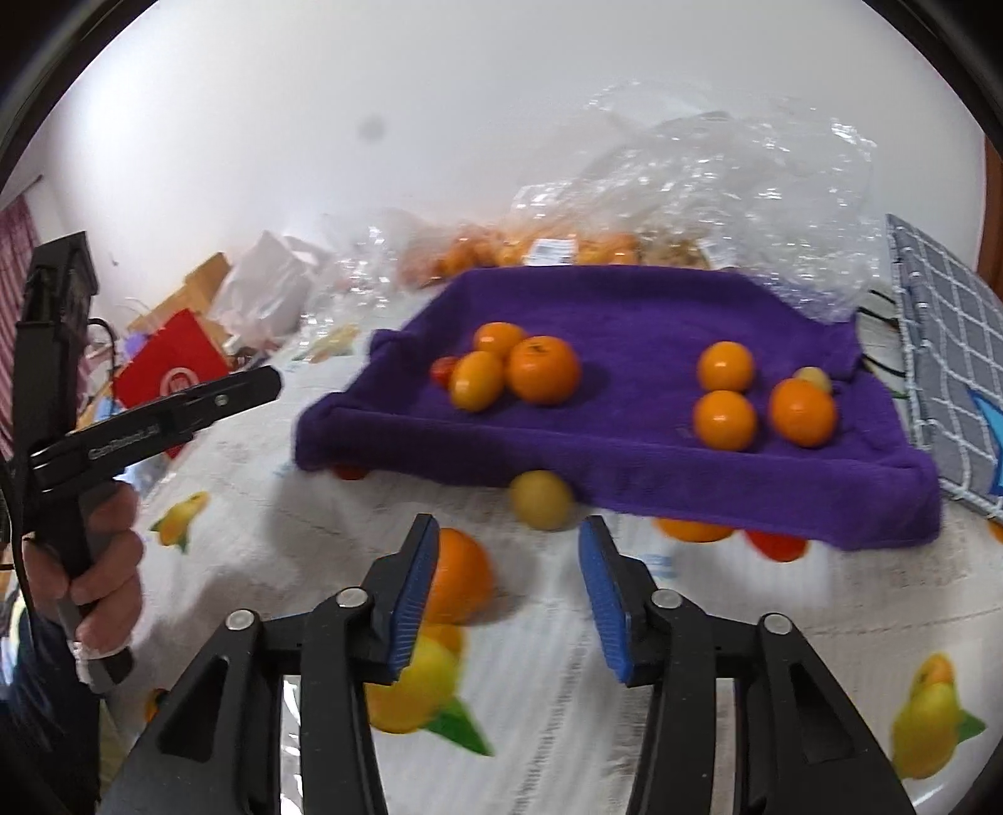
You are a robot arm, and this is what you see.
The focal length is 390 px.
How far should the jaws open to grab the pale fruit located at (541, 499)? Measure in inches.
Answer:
1.1 in.
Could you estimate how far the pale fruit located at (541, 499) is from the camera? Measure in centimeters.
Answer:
16.6 cm.
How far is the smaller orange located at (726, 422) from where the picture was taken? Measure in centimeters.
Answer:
16.6 cm.
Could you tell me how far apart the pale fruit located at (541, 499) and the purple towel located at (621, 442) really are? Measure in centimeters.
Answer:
4.2 cm.
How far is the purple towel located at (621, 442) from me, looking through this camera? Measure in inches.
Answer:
6.2 in.
